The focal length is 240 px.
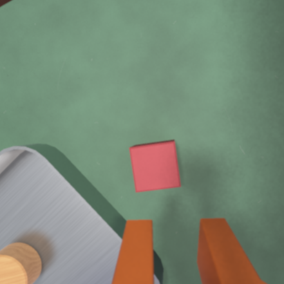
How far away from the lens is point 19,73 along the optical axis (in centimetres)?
21.6

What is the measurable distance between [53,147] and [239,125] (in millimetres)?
159

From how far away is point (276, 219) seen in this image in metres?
0.195

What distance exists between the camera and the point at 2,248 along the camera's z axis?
0.224m

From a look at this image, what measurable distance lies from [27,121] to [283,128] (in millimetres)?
217

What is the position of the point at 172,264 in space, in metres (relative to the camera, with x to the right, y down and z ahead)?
(0.027, 0.108, 0.209)

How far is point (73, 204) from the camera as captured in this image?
0.701 feet

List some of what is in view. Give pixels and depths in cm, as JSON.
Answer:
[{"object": "tray", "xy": [38, 222], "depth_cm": 21.8}, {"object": "block", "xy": [155, 165], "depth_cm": 17.2}, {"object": "cylinder", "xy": [10, 272], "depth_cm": 19.8}]

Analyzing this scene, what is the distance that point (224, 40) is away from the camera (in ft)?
0.634

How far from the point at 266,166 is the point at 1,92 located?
236 mm

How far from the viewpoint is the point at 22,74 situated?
0.216m

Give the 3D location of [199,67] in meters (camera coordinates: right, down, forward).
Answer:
(0.048, -0.061, 0.197)

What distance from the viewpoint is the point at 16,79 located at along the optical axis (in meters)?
0.217

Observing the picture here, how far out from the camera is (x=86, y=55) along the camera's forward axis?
0.208 meters
